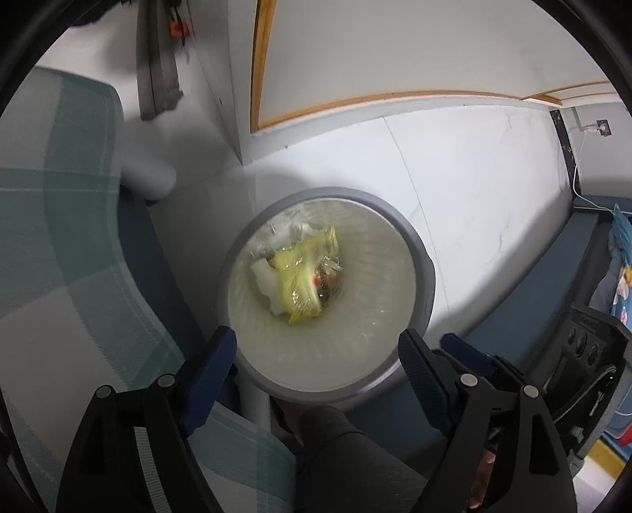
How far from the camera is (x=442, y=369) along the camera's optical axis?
0.075 m

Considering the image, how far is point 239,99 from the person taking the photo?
186mm

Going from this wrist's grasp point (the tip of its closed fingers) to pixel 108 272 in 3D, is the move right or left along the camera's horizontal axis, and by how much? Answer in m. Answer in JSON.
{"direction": "left", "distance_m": 0.133}

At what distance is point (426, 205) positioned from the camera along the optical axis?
18.23 inches

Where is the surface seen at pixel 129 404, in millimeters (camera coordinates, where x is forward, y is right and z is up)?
(54, -62, -45)

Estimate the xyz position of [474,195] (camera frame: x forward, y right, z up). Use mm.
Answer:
(505, 407, 189)

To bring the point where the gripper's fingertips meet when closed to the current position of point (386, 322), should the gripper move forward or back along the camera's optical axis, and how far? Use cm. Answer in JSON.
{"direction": "forward", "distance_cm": 12.5}

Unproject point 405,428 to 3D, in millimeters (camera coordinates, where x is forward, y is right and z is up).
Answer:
(365, 170, -300)

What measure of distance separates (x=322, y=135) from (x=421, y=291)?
0.315 metres

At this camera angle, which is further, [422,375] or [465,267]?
[465,267]

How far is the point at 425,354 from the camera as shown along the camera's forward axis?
0.279 ft

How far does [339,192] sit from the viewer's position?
213 millimetres

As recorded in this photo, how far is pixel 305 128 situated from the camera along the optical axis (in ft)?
1.069

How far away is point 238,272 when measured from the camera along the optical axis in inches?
7.91

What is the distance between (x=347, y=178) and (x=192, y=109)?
0.326 metres

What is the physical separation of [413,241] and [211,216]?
32.5 centimetres

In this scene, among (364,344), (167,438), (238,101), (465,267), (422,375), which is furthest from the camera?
(465,267)

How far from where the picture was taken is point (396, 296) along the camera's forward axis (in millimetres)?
259

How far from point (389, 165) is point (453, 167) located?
0.196 metres

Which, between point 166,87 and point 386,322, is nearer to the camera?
point 386,322

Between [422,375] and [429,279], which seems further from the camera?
[429,279]

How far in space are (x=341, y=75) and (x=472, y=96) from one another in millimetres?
430

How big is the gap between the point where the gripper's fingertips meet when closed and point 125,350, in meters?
0.114

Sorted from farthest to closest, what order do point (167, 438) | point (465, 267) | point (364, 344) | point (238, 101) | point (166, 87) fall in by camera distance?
point (465, 267)
point (166, 87)
point (364, 344)
point (238, 101)
point (167, 438)

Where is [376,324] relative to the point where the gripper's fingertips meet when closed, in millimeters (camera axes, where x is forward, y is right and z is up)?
(133, 69, -27)

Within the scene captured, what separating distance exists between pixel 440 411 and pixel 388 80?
0.355 meters

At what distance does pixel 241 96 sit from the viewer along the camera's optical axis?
7.14 inches
